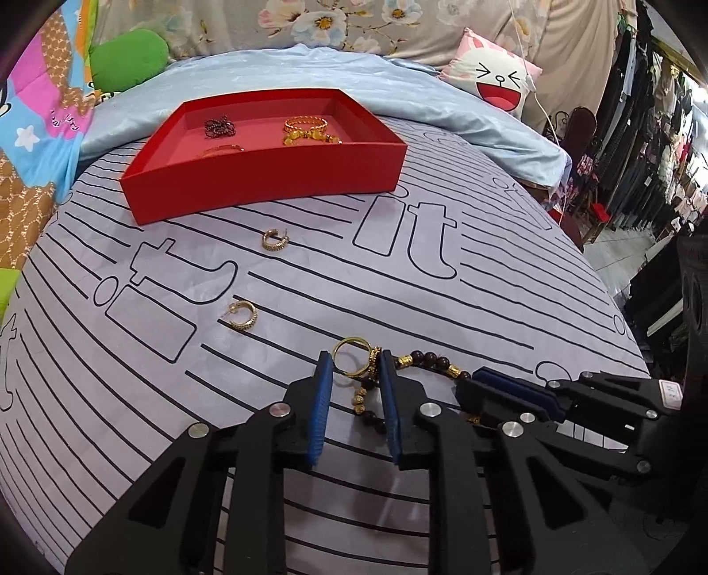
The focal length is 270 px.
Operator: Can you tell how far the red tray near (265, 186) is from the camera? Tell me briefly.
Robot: Close to 7.8 inches.
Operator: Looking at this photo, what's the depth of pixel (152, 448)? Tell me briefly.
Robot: Somewhere near 3.6 inches.
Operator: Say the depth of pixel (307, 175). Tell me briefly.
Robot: 8.0 inches.
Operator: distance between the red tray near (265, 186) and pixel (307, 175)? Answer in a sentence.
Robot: The distance is about 1.4 inches.
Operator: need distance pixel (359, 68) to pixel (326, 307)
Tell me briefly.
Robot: Straight line: 32.1 inches.
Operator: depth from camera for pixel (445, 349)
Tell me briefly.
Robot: 6.1 inches.
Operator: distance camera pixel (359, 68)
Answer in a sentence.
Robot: The depth is 24.6 inches.
